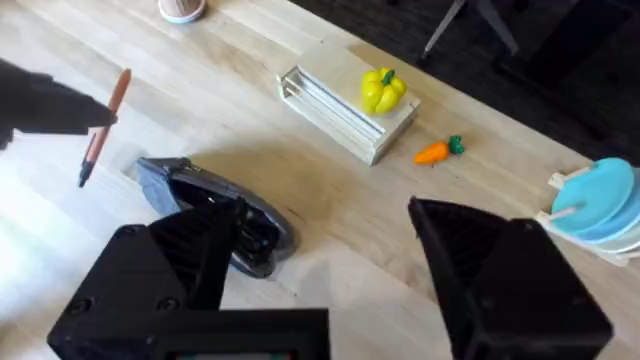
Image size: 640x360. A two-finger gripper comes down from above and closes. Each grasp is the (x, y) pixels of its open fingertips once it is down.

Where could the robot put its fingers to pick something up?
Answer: [[422, 142], [432, 170]]

